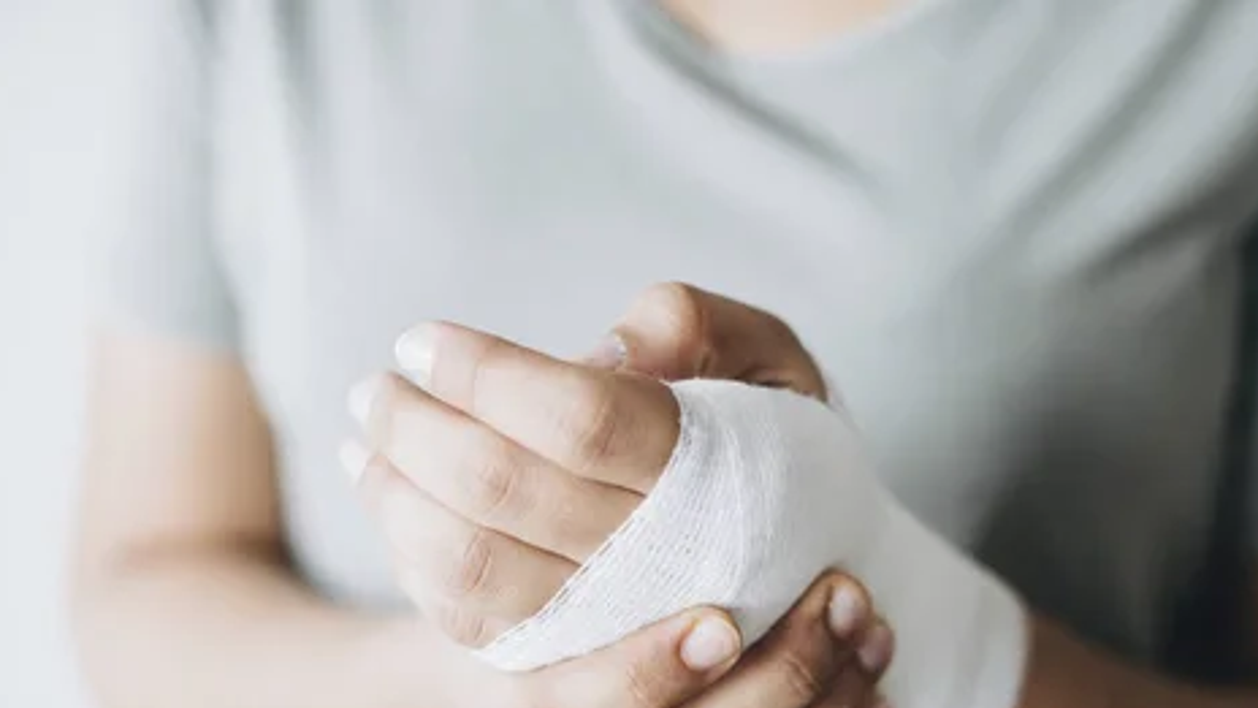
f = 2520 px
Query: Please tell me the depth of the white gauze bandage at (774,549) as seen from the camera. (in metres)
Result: It's roughly 0.520 metres from the lens.
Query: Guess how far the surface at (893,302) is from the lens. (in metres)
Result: Its depth is about 0.612 metres.
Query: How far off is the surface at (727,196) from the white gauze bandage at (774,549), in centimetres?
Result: About 13.4 centimetres apart.
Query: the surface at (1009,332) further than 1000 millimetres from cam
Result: no
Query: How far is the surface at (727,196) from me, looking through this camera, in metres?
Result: I'd estimate 0.621 metres.
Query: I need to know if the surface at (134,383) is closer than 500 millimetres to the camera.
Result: no
